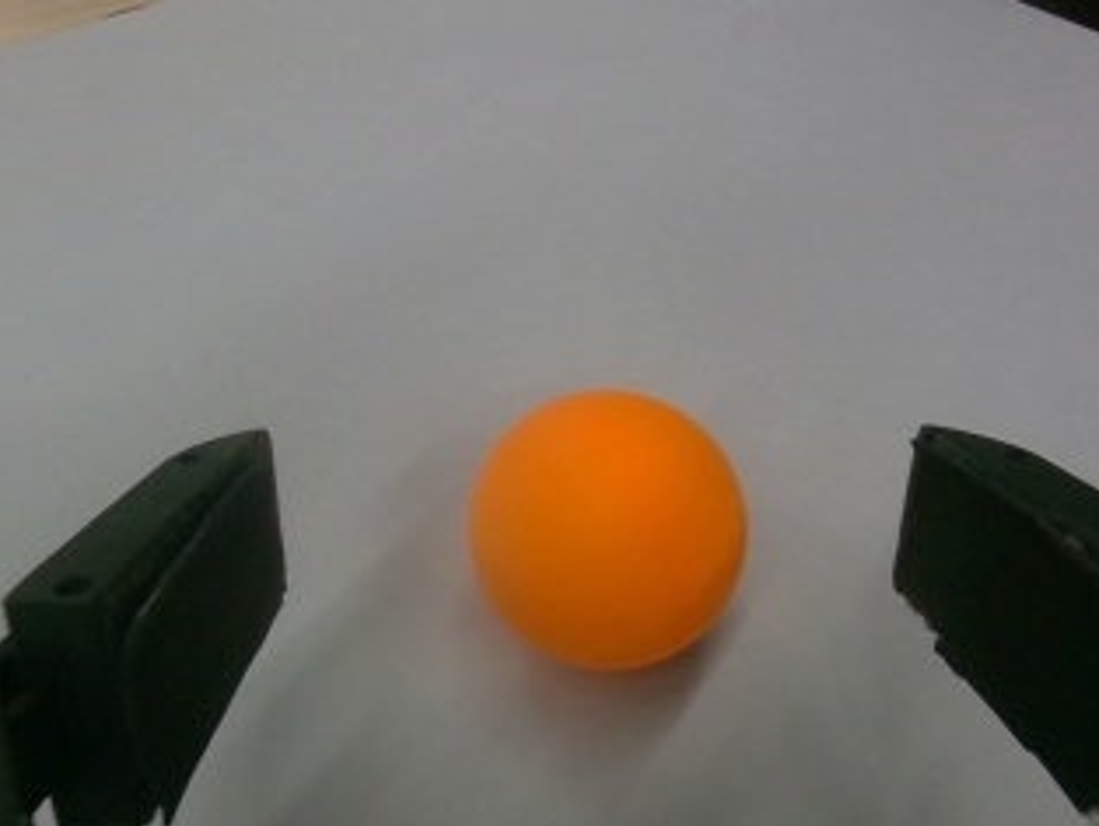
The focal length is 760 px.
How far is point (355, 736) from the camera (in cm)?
11.2
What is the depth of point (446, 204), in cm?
18.6
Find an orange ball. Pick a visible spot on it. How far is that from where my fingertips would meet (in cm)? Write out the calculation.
Where the fingertips would meet: at (579, 470), depth ≈ 11.4 cm
Orange ball: at (610, 505), depth ≈ 9.7 cm
Forward = object depth - fingertip depth = 9.7 - 11.4 = -1.7 cm
Right of the fingertips ≈ 0.3 cm
Down from the fingertips ≈ 0.3 cm
Total distance = √(forward² + right² + down²) = √((-1.7)² + 0.3² + 0.3²) = 1.8 cm
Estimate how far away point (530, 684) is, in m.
0.118
